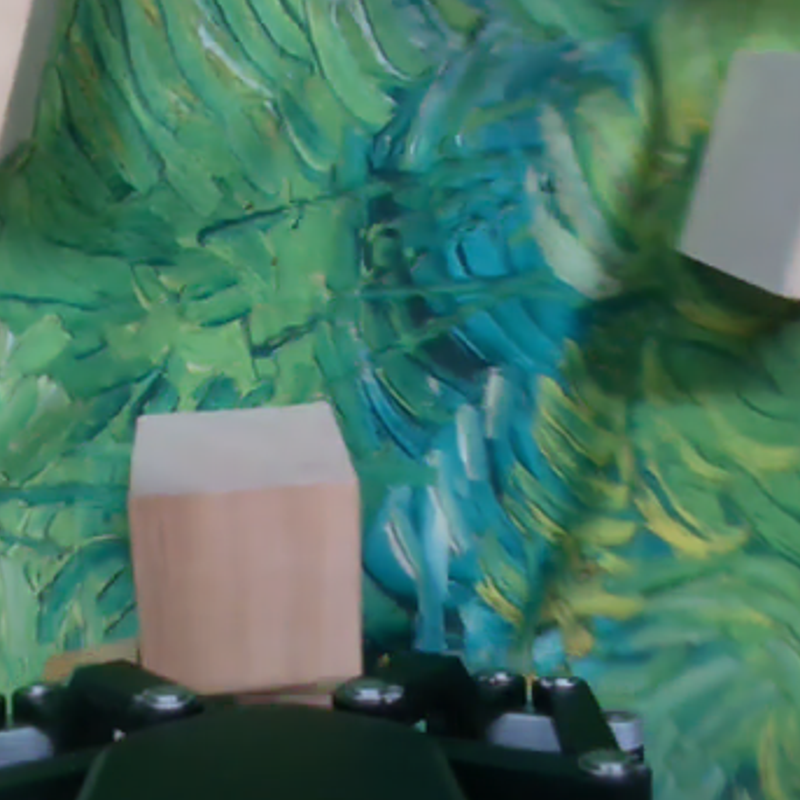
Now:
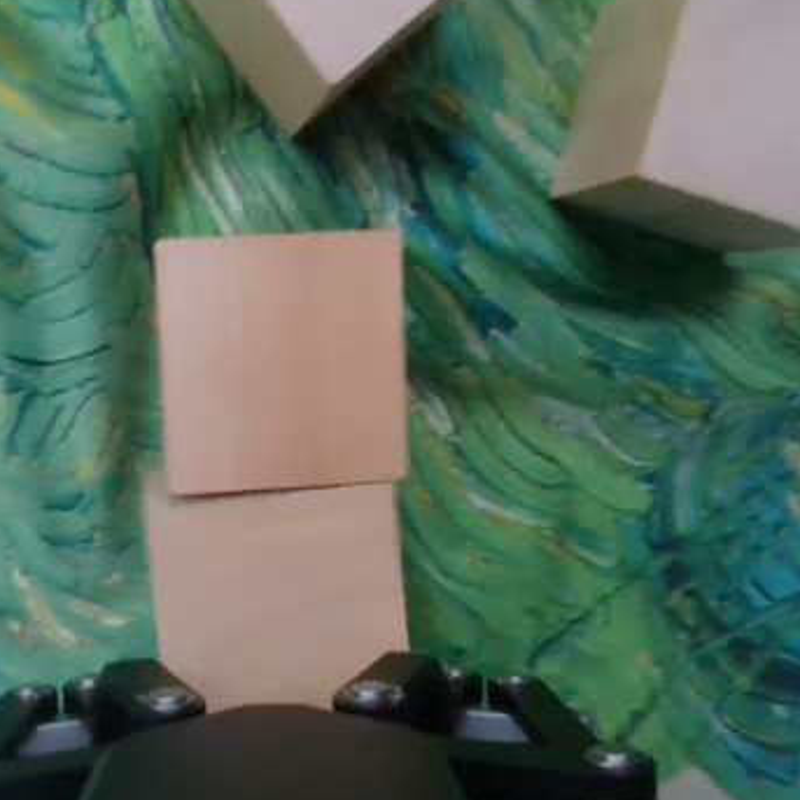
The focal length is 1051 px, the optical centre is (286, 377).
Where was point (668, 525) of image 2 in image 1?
[396, 154]
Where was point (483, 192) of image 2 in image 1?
out of view
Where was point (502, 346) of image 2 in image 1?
out of view
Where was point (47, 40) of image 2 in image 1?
out of view
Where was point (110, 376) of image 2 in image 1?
out of view
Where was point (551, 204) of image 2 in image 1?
out of view
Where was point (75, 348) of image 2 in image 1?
out of view
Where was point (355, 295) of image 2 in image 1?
out of view
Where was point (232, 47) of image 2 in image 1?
out of view
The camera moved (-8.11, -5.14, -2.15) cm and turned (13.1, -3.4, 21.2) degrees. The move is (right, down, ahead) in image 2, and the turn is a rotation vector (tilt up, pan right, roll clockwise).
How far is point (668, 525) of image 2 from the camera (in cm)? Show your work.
In image 1: (396, 154)
Lens distortion: small
With the camera's turn undone = (396, 154) rotated by (-13.1, 3.4, -21.2) degrees = (412, 356)
Parallax in x = 412 − 668 = -256 px
Pixels from centre = 412 − 286 = 126 px
Depth = (focal length × move right − pixels from centre × move ahead) ÷ parallax = (1051 × (-8.11) − 126 × (-2.15)) ÷ (-256) = (-8523.61 − (-270.9)) ÷ (-256) = -8252.71 ÷ (-256) = 32.2 cm
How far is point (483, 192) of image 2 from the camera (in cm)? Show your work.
In image 1: out of view, so can't triangulate
Depth ≈ 30.4 cm
